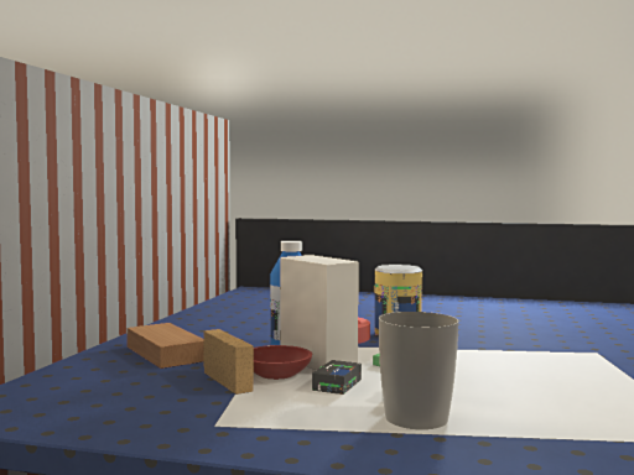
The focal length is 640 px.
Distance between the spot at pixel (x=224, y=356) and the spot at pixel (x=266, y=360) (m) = 0.097
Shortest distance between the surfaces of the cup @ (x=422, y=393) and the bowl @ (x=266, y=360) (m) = 0.135
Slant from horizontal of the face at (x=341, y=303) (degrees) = 90
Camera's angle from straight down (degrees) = 86
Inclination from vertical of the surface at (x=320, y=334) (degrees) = 0
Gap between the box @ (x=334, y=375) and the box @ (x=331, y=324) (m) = 0.011
